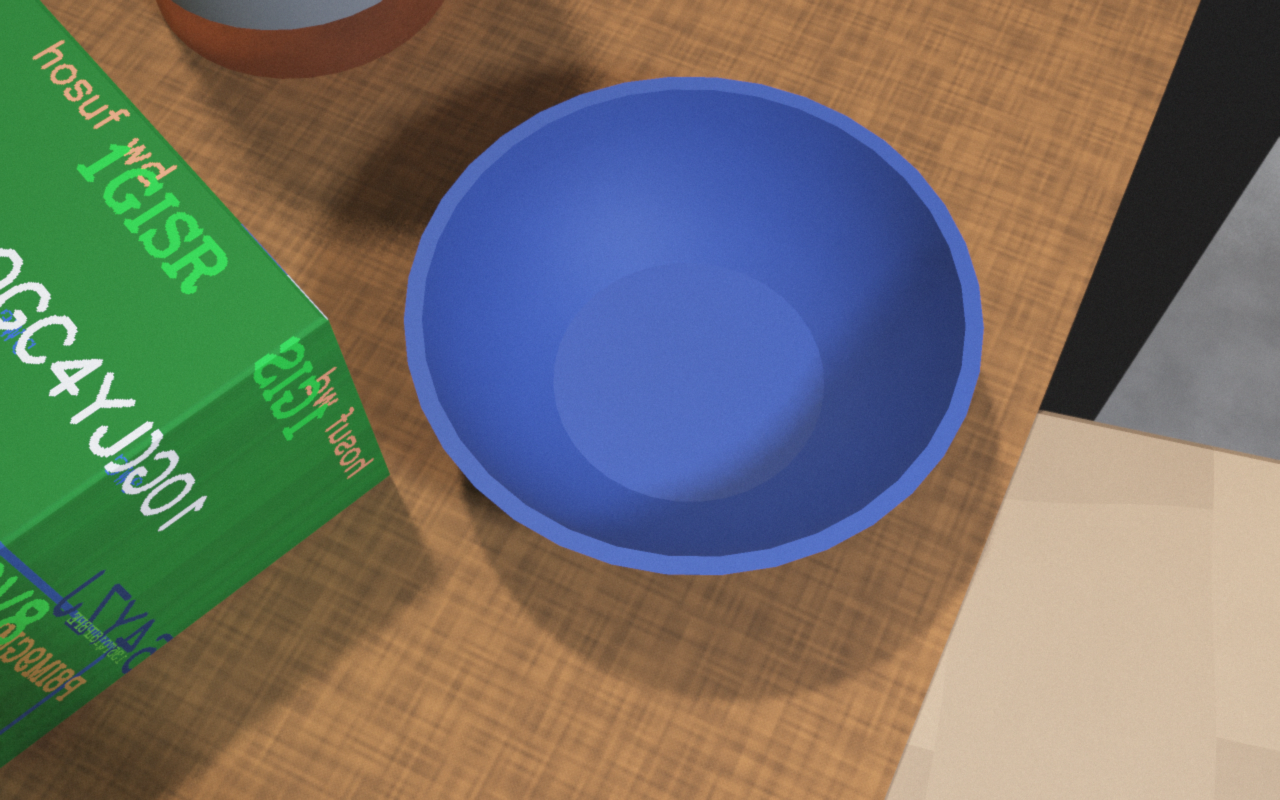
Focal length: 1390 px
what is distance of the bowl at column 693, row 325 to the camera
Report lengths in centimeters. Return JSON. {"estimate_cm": 26.2}
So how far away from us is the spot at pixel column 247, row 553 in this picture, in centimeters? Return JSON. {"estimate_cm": 23.5}
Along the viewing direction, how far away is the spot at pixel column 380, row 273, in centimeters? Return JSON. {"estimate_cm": 27.2}
